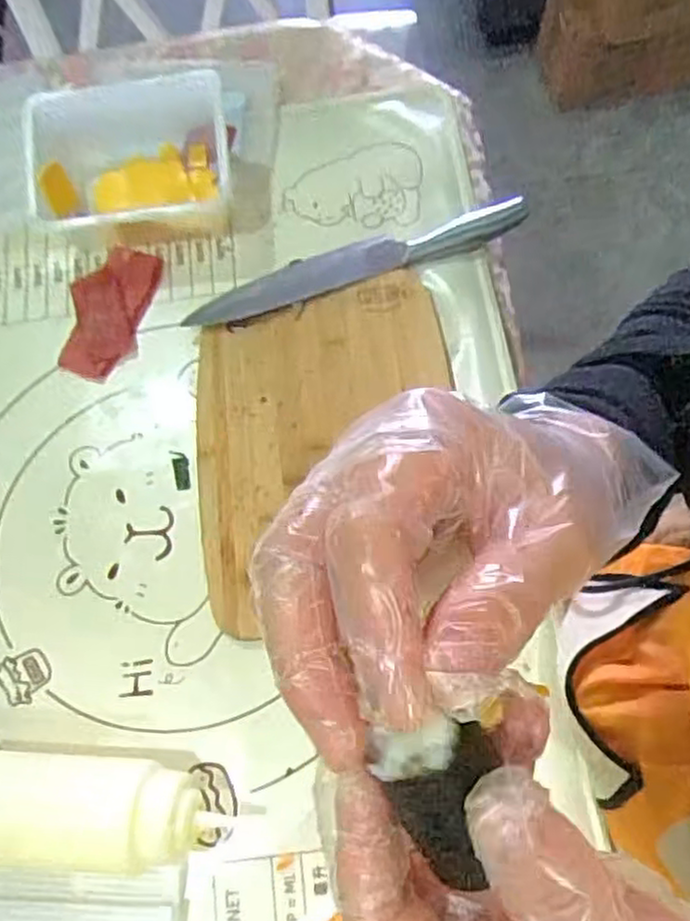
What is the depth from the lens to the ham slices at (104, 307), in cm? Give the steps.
Edge pixels: (130, 248), (82, 379)
Physical span parallel to the image plane ≈ 11.4 cm
Span in pixels = √((130 - 82)² + (379 - 248)²) = 140 px
Focal length ≈ 710 px
Distance from the camera = focal length · physical span / span in pixels = 710 · 11.4 / 140 = 57.8 cm
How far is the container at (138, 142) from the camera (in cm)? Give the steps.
Edge pixels: (24, 152), (228, 152)
Physical span parallel to the image plane ≈ 16.6 cm
Span in pixels = 228 - 24 = 204 px
Distance from the camera = focal length · physical span / span in pixels = 710 · 16.6 / 204 = 57.8 cm
